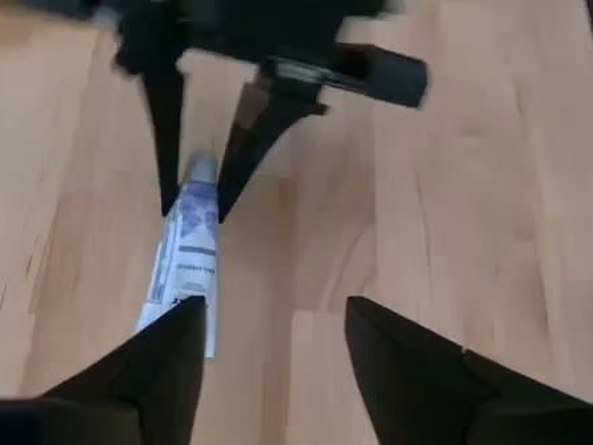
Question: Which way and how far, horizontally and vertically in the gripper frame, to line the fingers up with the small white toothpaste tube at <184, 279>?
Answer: In the gripper's frame, pointing the fingers straight at the small white toothpaste tube at <184, 279> calls for a shift of 3.5cm to the left and 2.5cm down.

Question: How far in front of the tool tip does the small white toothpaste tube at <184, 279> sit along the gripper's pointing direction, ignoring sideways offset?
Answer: The small white toothpaste tube at <184, 279> is 7.8cm ahead.

